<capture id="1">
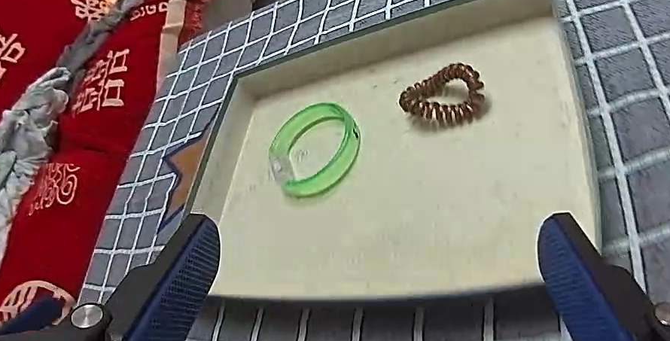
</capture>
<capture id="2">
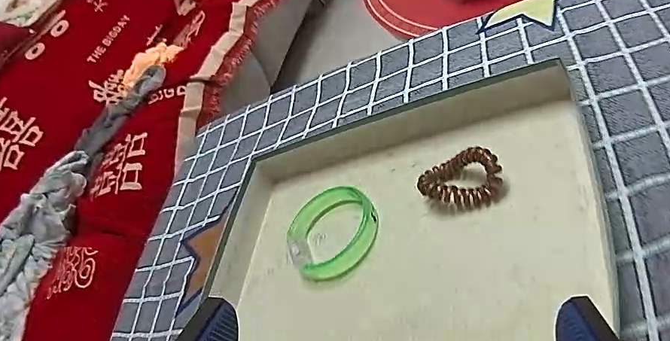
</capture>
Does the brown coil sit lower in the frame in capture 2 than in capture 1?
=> yes
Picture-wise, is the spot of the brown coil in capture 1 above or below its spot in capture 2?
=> above
